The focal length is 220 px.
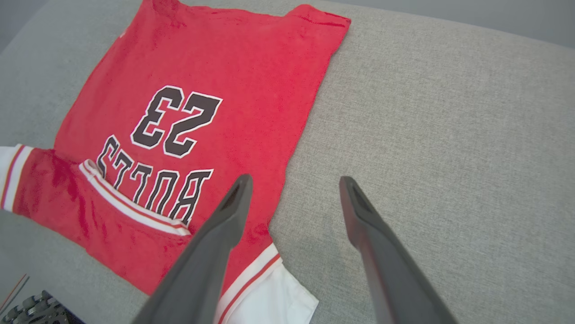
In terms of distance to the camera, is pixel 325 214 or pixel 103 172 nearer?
pixel 325 214

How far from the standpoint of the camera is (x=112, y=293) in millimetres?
220

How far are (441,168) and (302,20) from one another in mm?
230

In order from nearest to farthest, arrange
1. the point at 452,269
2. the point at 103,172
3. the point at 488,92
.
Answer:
the point at 452,269, the point at 488,92, the point at 103,172

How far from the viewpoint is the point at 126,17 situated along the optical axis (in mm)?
339

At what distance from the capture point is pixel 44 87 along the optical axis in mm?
318

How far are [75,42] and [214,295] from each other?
484 millimetres

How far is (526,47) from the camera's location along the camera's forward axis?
241mm

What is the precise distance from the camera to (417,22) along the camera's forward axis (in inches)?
10.67

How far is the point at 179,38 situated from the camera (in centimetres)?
30.2

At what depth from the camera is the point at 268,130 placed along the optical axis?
232 millimetres

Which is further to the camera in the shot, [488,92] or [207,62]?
[207,62]

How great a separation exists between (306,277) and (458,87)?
0.248m

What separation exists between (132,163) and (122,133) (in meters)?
0.045

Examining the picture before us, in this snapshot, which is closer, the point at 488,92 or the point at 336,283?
the point at 336,283

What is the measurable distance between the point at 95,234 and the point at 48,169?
0.112 m

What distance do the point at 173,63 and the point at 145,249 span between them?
0.230 meters

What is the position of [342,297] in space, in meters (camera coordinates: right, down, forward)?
(0.047, 0.116, 0.185)

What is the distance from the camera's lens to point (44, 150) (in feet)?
0.916

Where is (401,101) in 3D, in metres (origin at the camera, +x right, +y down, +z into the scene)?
(0.121, -0.064, 0.230)

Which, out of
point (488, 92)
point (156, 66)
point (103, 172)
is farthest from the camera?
point (156, 66)

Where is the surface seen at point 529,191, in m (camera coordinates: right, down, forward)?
(0.221, 0.027, 0.189)

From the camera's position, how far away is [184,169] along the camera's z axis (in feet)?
0.770
